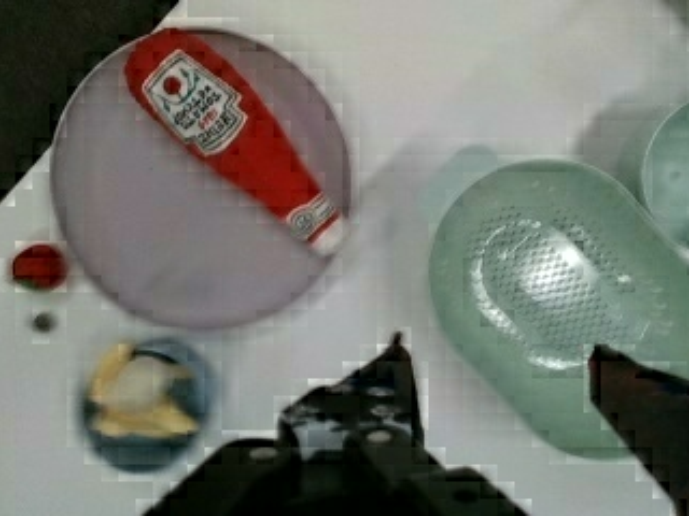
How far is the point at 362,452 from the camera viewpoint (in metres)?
0.106

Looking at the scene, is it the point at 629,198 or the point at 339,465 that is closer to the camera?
the point at 339,465

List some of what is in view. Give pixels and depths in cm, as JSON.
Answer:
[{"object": "strainer", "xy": [569, 291], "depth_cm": 54.2}]

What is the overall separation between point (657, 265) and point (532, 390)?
140mm

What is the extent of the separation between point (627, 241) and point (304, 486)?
0.476 meters

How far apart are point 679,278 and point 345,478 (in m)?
0.486

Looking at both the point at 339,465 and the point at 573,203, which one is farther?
the point at 573,203

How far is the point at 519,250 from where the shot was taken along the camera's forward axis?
1.785 feet

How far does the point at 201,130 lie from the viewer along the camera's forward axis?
538 mm

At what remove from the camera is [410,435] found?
11.3cm

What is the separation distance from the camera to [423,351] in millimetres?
575

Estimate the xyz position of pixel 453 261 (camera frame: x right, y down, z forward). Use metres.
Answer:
(0.088, 0.003, 0.536)

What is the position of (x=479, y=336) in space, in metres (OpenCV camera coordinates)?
(0.110, 0.064, 0.538)

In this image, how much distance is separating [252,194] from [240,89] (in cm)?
8.5

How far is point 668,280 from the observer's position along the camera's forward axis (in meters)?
0.518

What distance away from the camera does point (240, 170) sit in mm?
543

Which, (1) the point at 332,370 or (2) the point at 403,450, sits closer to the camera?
(2) the point at 403,450

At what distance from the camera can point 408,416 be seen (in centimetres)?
12.1
